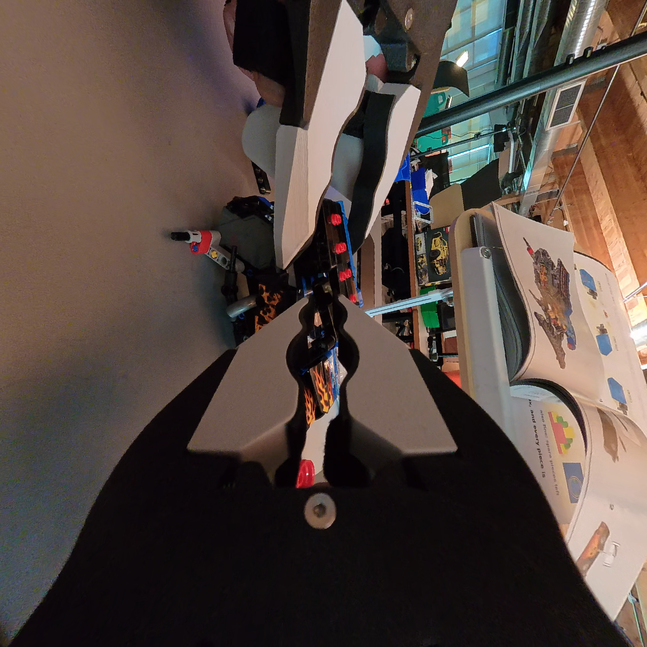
Camera-wise, the open instruction booklet near (560, 350) or the spot at (73, 286), which is closer? Tell me briefly.
Answer:
Pretty sure it's the spot at (73, 286).
What's the range from the camera to the spot at (317, 526)? A rough figure will do. Tell me briefly.
Answer:
Looks like 48 mm.
Camera-to-spot at (268, 21) range? A rough figure will do. Tell me briefly.
Answer:
Looks like 101 mm.
Need depth of the spot at (239, 400) from the camera. A rough figure will do. Tell me briefly.
Answer:
Maybe 75 mm.
Q: distance between the open instruction booklet near (560, 350) and the spot at (181, 478)? A rough figure will do. Tell me briefly.
Answer:
288 mm or so.
Please estimate how far the spot at (239, 400) lies from the spot at (268, 21). A rough figure will do. Tell me briefly.
Answer:
About 136 mm apart.
Which is closest to the camera between the spot at (467, 262) and the spot at (56, 127)? Tell me briefly.
Answer:
The spot at (56, 127) is nearer the lens.
